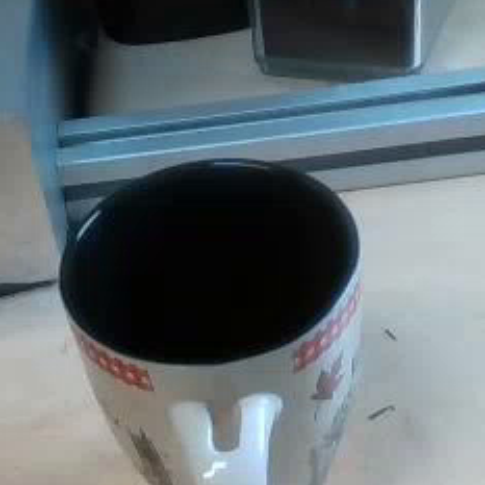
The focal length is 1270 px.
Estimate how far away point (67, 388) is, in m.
0.465
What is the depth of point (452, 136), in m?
0.492
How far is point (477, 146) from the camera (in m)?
0.497
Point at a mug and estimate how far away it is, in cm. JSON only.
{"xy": [215, 336], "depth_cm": 40.3}
